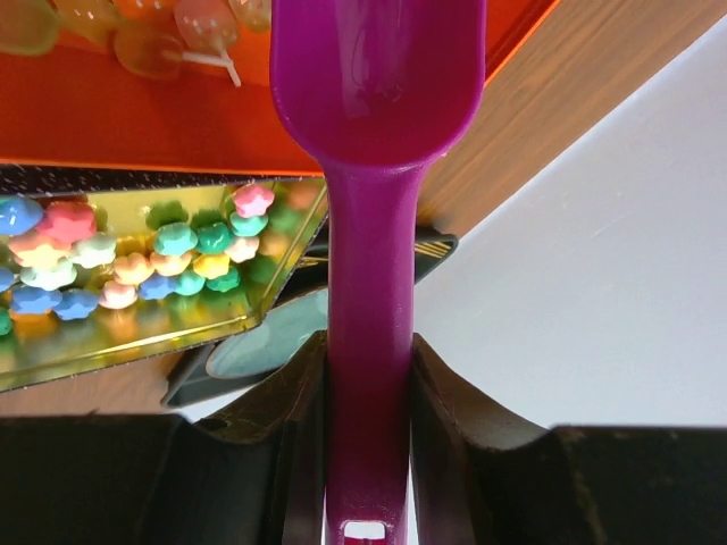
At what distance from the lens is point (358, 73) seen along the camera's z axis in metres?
0.09

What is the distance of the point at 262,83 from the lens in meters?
0.20

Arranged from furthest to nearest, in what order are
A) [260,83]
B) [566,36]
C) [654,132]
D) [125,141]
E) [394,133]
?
[654,132], [566,36], [260,83], [125,141], [394,133]

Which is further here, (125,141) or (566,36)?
(566,36)

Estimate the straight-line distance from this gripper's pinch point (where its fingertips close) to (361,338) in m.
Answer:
0.04

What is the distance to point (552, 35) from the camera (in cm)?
27.9

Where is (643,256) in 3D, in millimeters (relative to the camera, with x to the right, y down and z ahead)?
(256, -22, 419)

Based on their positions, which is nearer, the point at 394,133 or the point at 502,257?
the point at 394,133

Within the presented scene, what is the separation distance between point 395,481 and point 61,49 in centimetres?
17.2

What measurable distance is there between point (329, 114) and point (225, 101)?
11.4cm

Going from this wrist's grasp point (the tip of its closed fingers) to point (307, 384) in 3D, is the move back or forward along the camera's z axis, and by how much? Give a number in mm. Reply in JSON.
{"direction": "back", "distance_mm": 56}

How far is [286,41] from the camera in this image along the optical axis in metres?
0.09

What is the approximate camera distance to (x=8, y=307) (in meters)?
0.25

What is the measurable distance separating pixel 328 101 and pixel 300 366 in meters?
0.06

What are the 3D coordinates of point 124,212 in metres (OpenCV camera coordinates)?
(-0.132, -0.035, 0.235)

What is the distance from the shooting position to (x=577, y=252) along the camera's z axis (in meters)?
0.46

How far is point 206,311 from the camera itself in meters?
0.32

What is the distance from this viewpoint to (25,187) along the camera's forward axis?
13.6 centimetres

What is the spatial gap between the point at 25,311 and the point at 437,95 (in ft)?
0.86

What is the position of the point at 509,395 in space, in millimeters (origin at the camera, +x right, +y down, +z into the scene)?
(161, 137, 525)

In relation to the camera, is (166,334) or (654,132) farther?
(654,132)

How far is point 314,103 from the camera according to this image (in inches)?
3.52

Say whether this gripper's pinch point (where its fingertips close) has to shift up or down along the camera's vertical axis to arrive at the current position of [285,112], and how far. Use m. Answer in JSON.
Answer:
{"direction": "up", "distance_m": 0.052}

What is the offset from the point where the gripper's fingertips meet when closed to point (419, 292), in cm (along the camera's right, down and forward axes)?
(6.5, -0.1, 45.7)

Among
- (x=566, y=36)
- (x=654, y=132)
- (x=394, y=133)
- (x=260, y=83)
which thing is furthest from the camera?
(x=654, y=132)

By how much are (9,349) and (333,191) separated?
0.26 metres

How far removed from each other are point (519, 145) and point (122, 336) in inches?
13.83
